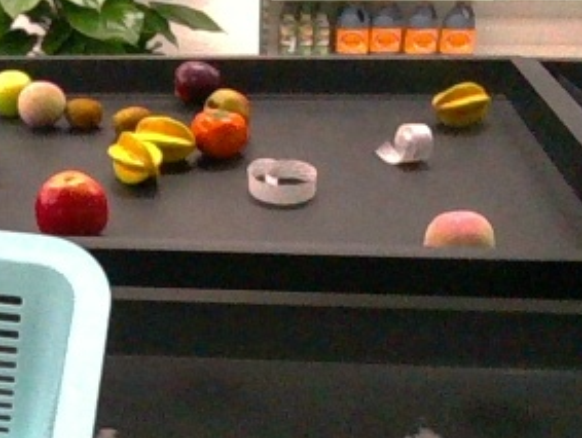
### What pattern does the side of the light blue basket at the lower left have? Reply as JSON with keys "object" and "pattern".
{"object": "light blue basket", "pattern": "row of horizontal slots"}

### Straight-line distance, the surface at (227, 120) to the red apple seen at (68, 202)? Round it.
1 ft

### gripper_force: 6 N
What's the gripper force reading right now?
6 N

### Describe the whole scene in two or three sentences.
A black table with raised edges has various fruits on it, mostly grouped on the left, plus a couple of whitish tape-like rolls. A light blue plastic basket pokes in at the lower left. Behind the table there's a leafy green plant on the left and a shelf of bottles with orange labels toward the right.

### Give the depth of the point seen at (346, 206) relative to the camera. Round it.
4 ft

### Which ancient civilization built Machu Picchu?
The Inca

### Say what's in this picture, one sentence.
A dark raised-edge table holds assorted fruit and two pale rolls that look like tape, with part of a light blue basket in the lower left corner.

